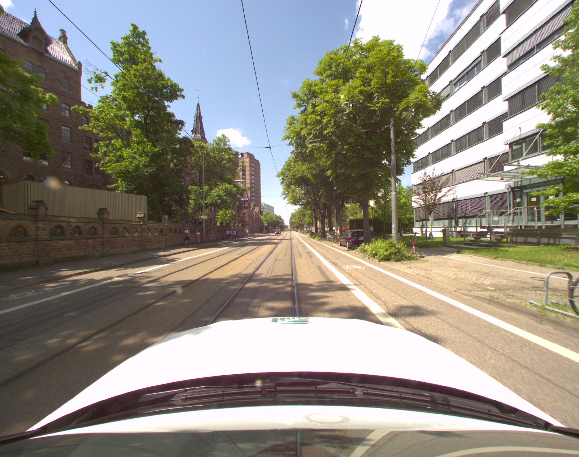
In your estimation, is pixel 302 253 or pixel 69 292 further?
pixel 302 253

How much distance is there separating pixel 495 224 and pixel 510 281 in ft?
44.0

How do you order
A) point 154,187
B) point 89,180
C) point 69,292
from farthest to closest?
point 89,180
point 154,187
point 69,292

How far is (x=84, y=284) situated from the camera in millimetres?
7345

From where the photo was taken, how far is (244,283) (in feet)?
22.2

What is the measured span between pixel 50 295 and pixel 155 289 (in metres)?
2.71

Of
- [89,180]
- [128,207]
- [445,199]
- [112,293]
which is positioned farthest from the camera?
[89,180]

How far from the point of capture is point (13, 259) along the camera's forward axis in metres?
9.33

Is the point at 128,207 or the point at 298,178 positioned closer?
the point at 128,207

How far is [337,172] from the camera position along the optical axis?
16.5 metres

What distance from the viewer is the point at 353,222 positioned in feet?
126

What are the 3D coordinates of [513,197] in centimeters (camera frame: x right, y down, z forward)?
(1551, -213, 1667)

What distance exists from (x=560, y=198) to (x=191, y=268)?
610 inches

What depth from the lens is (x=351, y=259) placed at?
11827 mm

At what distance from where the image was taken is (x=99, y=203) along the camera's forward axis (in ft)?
56.8

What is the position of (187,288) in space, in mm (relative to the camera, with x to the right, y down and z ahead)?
(-2760, 1587, 6422)

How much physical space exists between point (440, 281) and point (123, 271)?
1168 centimetres

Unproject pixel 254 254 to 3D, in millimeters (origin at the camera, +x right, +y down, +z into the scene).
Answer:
(-2171, 1597, 14783)

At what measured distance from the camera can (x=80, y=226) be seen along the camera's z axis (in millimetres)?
12418

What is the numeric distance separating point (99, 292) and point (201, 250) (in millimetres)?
14266

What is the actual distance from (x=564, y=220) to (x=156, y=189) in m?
30.2

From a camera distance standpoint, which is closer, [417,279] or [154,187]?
[417,279]

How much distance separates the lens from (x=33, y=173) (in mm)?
28186
